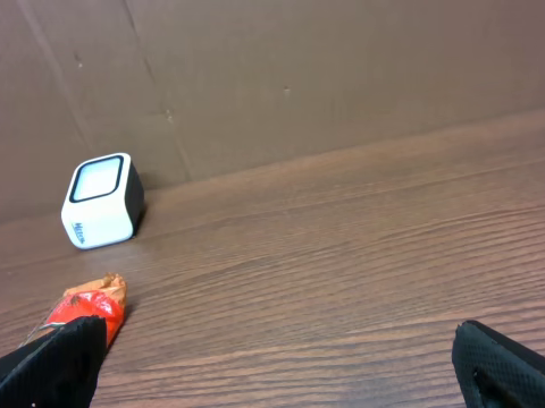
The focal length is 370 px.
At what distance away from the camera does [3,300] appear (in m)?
0.45

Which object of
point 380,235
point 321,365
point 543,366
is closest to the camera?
point 543,366

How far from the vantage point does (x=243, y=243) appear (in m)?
0.45

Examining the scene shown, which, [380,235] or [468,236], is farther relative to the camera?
[380,235]

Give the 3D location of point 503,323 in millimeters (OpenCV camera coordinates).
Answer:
(176, 91, 275)

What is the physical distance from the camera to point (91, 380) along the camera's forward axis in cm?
9.0

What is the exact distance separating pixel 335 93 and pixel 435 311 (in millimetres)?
393

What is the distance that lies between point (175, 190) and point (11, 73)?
0.987 ft

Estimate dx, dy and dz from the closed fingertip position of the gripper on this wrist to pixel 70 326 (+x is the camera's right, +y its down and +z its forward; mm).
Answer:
(-47, -7, -12)

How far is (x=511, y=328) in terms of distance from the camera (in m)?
0.27

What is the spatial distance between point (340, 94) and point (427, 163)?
17.7 centimetres

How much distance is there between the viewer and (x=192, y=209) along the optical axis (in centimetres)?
55.4

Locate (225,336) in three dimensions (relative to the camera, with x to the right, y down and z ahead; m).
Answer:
(-0.041, 0.117, 0.327)

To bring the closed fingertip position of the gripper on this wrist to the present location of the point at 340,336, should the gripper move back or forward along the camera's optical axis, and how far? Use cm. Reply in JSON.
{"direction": "forward", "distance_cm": 20.4}

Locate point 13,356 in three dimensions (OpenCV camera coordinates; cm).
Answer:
(-4.9, 2.9, 7.0)

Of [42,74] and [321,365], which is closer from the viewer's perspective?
[321,365]

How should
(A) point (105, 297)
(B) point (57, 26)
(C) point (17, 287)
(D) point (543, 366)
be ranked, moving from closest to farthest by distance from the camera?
(D) point (543, 366), (A) point (105, 297), (C) point (17, 287), (B) point (57, 26)

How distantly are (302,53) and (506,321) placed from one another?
44.5 cm

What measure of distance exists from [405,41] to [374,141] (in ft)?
0.53

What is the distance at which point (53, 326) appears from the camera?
0.33 meters

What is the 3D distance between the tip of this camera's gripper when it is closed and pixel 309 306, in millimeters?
248

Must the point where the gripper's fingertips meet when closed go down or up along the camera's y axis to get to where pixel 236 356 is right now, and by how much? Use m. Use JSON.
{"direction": "down", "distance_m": 0.092}

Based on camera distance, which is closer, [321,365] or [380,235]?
[321,365]

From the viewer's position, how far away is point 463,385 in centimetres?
8.9

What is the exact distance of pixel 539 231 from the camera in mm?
350

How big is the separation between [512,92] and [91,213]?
2.201ft

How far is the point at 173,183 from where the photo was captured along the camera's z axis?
0.66m
